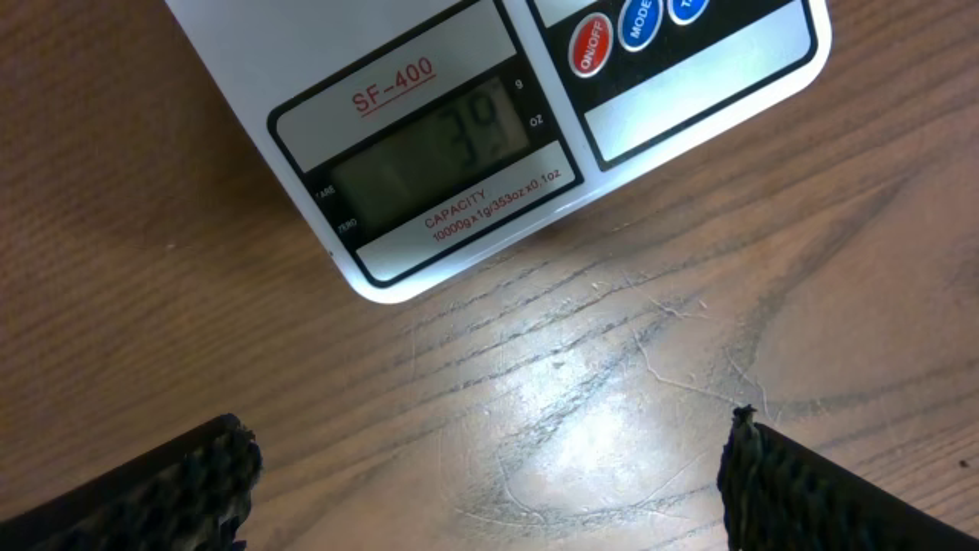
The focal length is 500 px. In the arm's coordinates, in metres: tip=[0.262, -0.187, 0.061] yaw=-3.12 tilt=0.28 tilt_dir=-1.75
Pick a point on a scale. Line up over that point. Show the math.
Scale: pixel (447, 117)
Spot straight below the gripper: (477, 336)
Offset right in the picture ≈ -0.010 m
Offset up in the picture ≈ 0.067 m
Picture right, in the arm's axes = (cos(yaw), sin(yaw)) = (cos(-3.12), sin(-3.12)) = (-1.000, -0.022)
Picture up, in the arm's axes = (-sin(yaw), cos(yaw)) = (0.022, -1.000)
Move = offset right × picture right + offset up × picture up = -0.010 × (-1.000, -0.022) + 0.067 × (0.022, -1.000) = (0.011, -0.067) m
Goal = tip + move = (0.262, -0.187) + (0.011, -0.067) = (0.273, -0.254) m
Length of the move = √(0.011² + (-0.067)²) = 0.068 m
Lined up before the move (within 0.02 m)? 0.068 ≥ 0.02, so no
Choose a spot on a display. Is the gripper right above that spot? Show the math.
Display: pixel (409, 170)
Spot straight below the gripper: (477, 336)
Offset right in the picture ≈ -0.020 m
Offset up in the picture ≈ 0.053 m
Picture right, in the arm's axes = (cos(yaw), sin(yaw)) = (cos(-3.12), sin(-3.12)) = (-1.000, -0.022)
Picture up, in the arm's axes = (-sin(yaw), cos(yaw)) = (0.022, -1.000)
Move = offset right × picture right + offset up × picture up = -0.020 × (-1.000, -0.022) + 0.053 × (0.022, -1.000) = (0.021, -0.053) m
Goal = tip + move = (0.262, -0.187) + (0.021, -0.053) = (0.283, -0.240) m
Length of the move = √(0.021² + (-0.053)²) = 0.057 m
Lined up (within 0.02 m)? 0.057 ≥ 0.02, so no
